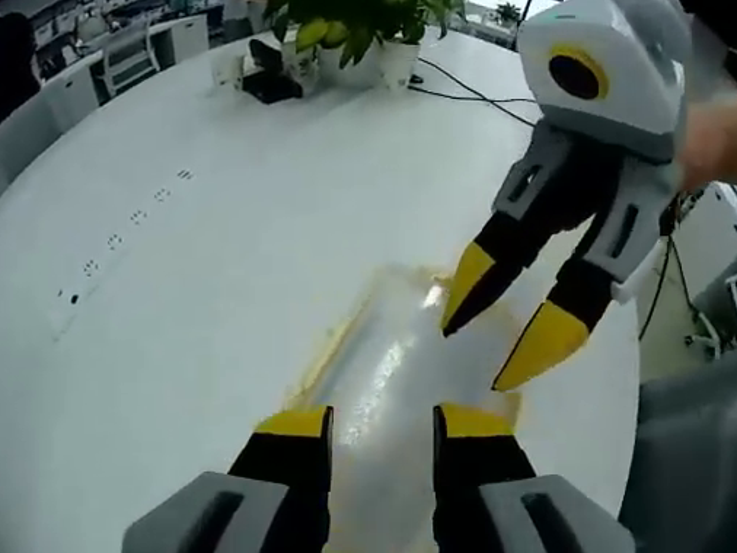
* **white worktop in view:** true
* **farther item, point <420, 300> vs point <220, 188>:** point <220, 188>
